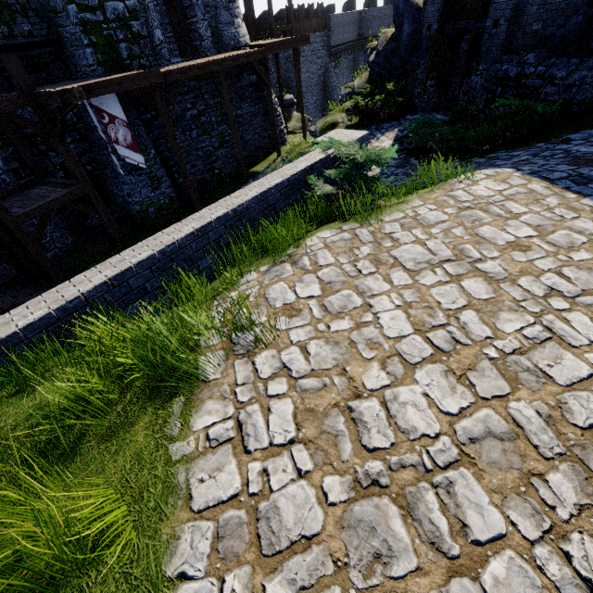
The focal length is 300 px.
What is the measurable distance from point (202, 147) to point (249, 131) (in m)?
4.36

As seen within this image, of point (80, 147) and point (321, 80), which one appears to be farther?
point (321, 80)

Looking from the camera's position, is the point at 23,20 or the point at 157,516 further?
the point at 23,20

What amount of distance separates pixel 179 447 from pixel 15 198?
49.3 ft

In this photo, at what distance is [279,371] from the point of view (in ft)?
8.59

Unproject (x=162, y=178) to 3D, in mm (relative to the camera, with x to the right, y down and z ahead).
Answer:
(-6586, -5812, 14586)

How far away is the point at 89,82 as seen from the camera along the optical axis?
32.1 ft

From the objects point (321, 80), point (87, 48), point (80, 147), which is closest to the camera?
point (87, 48)

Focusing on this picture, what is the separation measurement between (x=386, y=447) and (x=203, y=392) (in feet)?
5.02

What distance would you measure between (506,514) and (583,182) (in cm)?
501

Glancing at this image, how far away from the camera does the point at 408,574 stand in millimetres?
1579

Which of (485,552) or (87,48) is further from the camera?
(87,48)

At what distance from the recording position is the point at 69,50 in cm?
1282

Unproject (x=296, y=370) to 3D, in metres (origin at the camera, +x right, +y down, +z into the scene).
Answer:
(0.00, 0.65, 2.60)

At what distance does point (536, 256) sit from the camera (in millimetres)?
3312

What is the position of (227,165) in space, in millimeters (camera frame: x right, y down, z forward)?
(-4260, -8091, 18297)

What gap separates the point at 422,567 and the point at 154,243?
4.88m

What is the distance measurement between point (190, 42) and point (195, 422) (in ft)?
69.5

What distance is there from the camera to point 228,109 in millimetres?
15234

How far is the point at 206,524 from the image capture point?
1.86 m

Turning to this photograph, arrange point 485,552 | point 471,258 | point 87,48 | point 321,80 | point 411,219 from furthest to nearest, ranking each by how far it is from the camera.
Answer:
point 321,80 > point 87,48 > point 411,219 > point 471,258 > point 485,552

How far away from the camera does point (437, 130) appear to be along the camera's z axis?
383 inches

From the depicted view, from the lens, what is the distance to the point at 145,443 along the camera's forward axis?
2.29 meters
